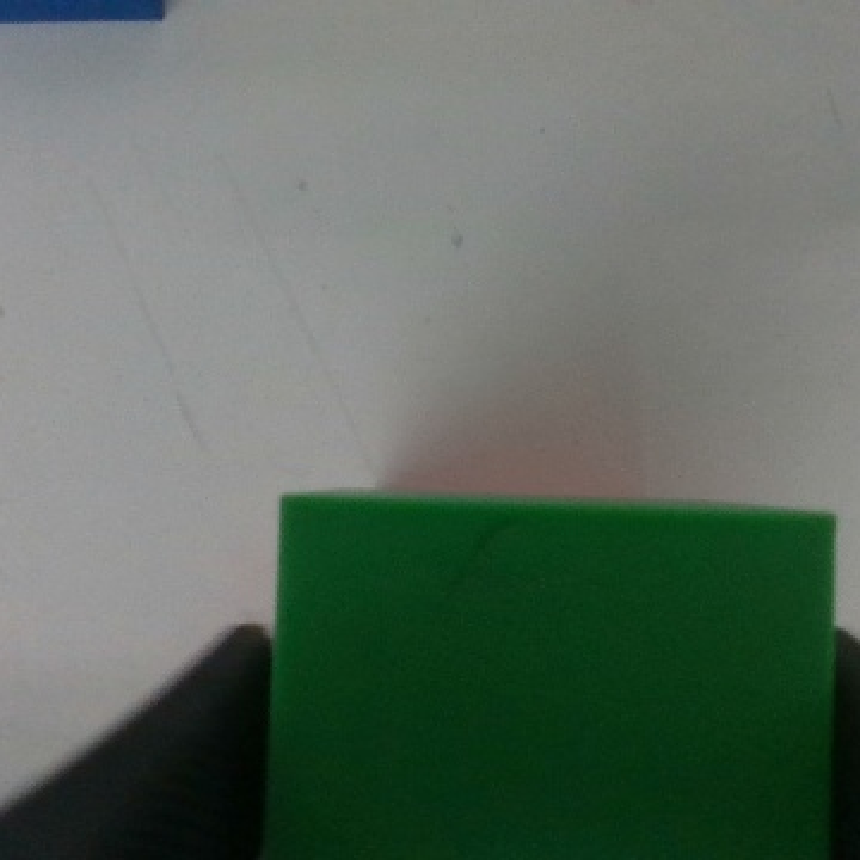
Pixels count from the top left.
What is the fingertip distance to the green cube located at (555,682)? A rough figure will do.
Roughly 2 cm.
